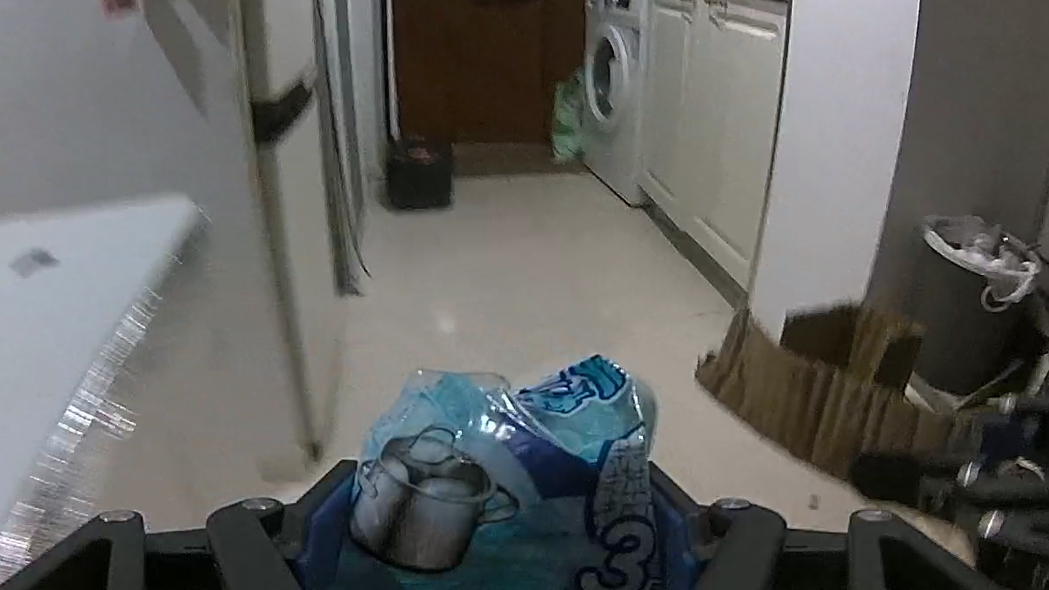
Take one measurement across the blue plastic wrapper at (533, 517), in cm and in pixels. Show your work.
Real size ≈ 5.7 cm
Edge pixels: (350, 533), (653, 507)
Size in the image = √((653 − 350)² + (533 − 507)²) = 304 px
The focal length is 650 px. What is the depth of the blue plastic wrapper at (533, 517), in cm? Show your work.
Distance from the camera = focal length × real size / size in the image = 650 × 5.7 / 304 = 12.2 cm
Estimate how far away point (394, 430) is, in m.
0.128
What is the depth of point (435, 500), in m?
0.116
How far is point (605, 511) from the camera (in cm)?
11.6
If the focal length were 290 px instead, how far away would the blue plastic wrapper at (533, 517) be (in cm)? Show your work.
Distance from the camera = focal length × real size / size in the image = 290 × 5.7 / 304 = 5.4 cm
